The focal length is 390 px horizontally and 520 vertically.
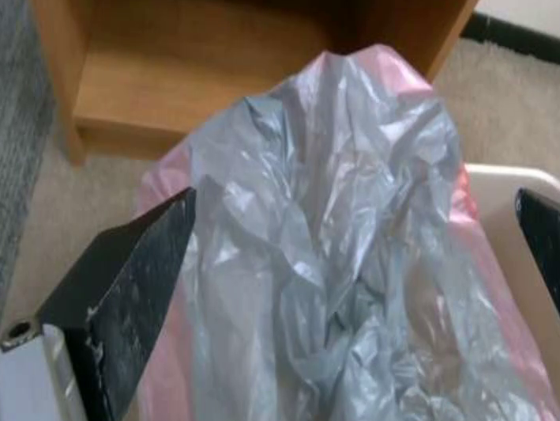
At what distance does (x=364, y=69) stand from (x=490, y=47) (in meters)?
0.82

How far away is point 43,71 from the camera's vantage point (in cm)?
53.5

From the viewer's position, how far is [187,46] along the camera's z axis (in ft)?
1.68

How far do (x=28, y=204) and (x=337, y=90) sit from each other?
409 millimetres

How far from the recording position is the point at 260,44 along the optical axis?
54.8 centimetres

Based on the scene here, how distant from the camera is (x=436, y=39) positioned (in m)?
0.40

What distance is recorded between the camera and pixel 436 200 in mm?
210

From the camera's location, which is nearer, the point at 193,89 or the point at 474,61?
the point at 193,89

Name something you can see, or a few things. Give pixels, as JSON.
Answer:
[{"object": "bag", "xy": [335, 263]}]

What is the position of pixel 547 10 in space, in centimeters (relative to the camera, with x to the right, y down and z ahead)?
(61.5, -34.4, 81.3)

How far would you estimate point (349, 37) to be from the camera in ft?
1.98

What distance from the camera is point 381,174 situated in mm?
198

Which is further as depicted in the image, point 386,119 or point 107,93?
point 107,93

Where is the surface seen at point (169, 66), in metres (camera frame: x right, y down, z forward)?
(-0.137, -0.135, 0.493)

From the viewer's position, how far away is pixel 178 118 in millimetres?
468

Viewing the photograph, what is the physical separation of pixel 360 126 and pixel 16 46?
531 millimetres

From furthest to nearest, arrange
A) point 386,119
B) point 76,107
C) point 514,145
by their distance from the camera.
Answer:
point 514,145 > point 76,107 > point 386,119

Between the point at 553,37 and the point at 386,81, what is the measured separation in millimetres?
924
